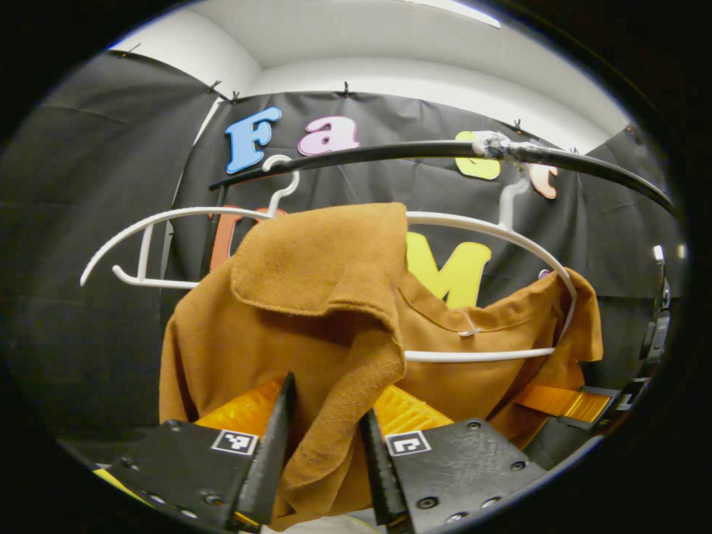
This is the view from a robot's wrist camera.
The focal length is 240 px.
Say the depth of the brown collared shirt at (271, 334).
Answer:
Depth: 0.106 metres.
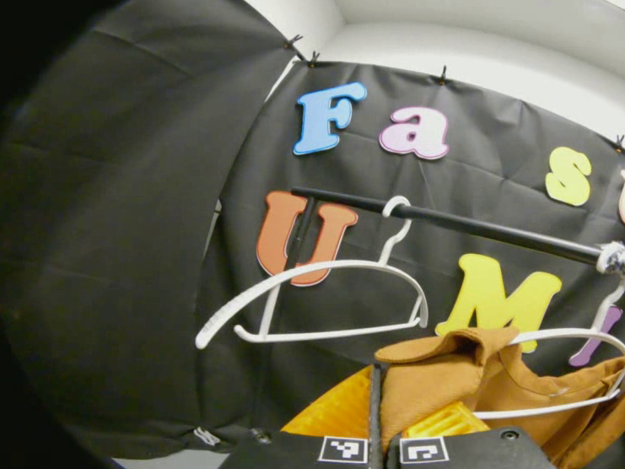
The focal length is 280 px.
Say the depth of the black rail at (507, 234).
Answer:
Depth: 0.186 metres.
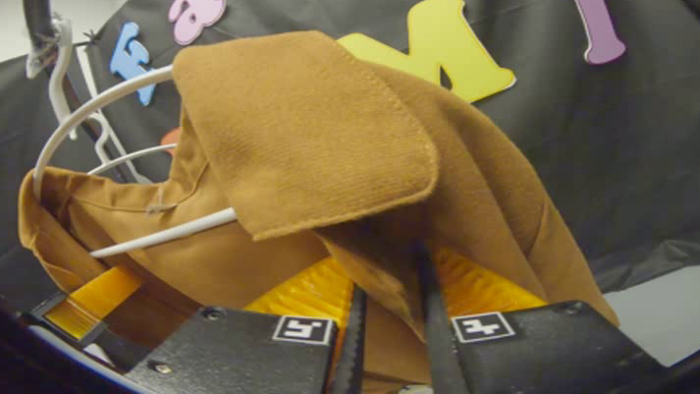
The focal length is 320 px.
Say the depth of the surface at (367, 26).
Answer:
Depth: 0.721 metres.
